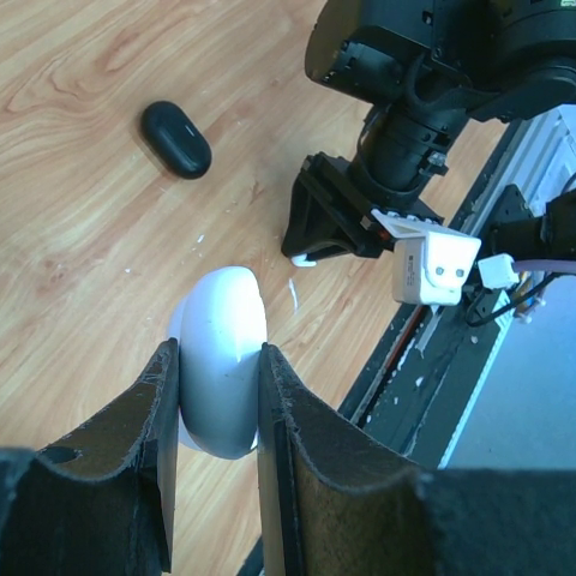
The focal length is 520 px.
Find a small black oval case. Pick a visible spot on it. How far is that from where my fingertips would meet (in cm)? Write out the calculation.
Where the fingertips would meet: pixel (221, 353), depth ≈ 14.9 cm
Small black oval case: pixel (177, 141), depth ≈ 40.0 cm
Forward = object depth − fingertip depth = 40.0 − 14.9 = 25.1 cm
Right of the fingertips ≈ -3.7 cm
Down from the fingertips ≈ -13.5 cm
Total distance = √(forward² + right² + down²) = √(25.1² + (-3.7)² + (-13.5)²) = 28.7 cm
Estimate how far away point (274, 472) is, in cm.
9.9
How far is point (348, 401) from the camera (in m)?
0.510
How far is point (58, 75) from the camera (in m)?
0.378
